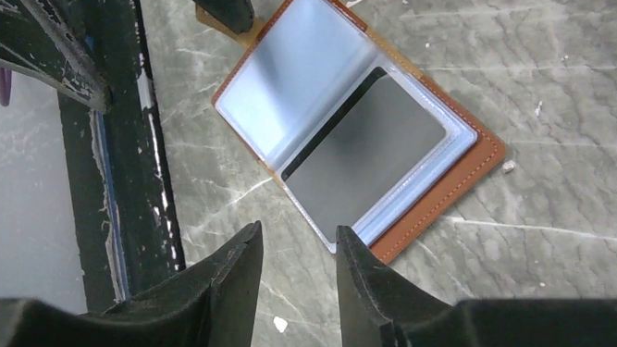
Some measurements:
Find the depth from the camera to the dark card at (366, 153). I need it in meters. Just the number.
0.214

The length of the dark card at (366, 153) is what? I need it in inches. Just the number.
3.3

